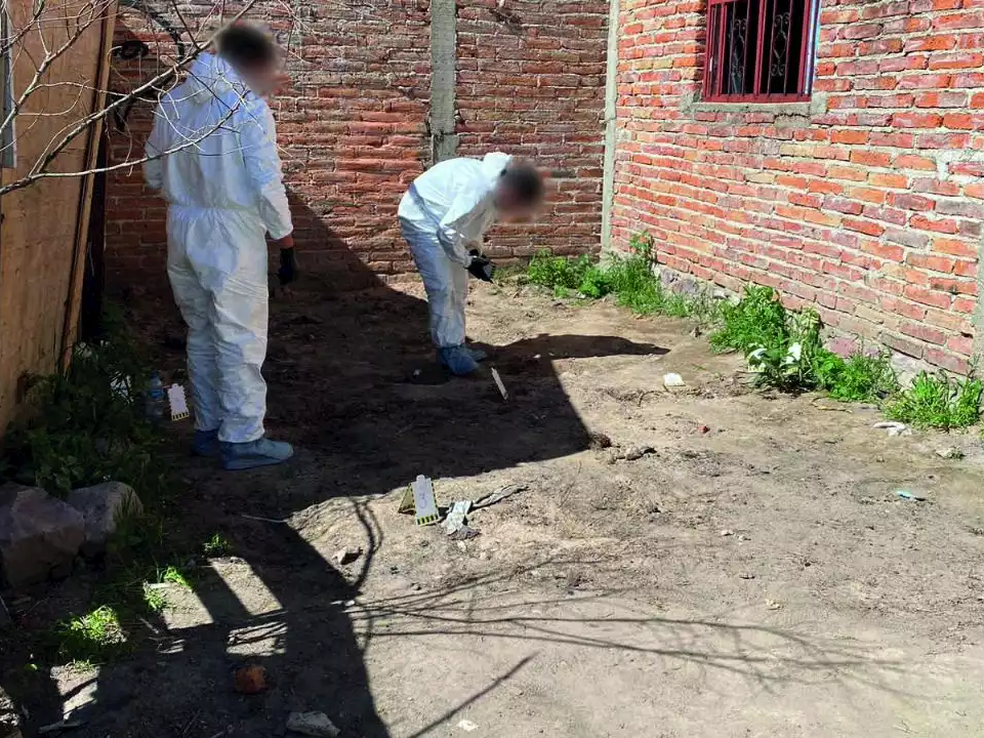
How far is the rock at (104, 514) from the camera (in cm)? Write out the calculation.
Edge pixels: (84, 525), (143, 505)
Real span parallel to the image plane ≈ 23.6 cm
Span in pixels = √((143 - 84)² + (525 - 505)²) = 62 px
Focal length ≈ 990 px
Distance = focal length × real span / span in pixels = 990 × 23.6 / 62 = 376.8 cm
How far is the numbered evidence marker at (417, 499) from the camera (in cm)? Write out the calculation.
Edge pixels: (419, 474), (419, 525)
Real span parallel to the image plane ≈ 21.4 cm
Span in pixels = 525 - 474 = 51 px
Distance = focal length × real span / span in pixels = 990 × 21.4 / 51 = 415.4 cm
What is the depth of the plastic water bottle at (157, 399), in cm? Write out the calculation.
Edge pixels: (154, 372), (157, 420)
Real span parallel to the image plane ≈ 27.2 cm
Span in pixels = √((157 - 154)² + (420 - 372)²) = 48 px
Distance = focal length × real span / span in pixels = 990 × 27.2 / 48 = 561.0 cm
